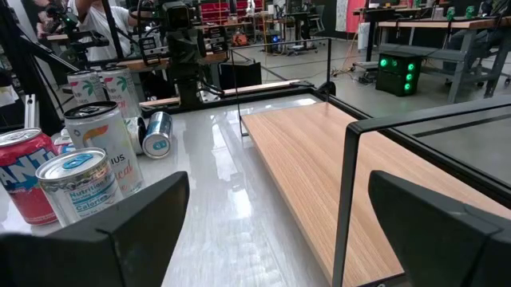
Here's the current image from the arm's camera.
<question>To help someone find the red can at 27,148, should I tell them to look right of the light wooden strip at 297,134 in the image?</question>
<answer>no</answer>
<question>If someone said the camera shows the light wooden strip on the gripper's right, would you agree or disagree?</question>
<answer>agree</answer>
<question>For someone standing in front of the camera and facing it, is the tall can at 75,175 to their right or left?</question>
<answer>right</answer>
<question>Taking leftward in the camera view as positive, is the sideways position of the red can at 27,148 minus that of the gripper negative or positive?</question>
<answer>positive</answer>
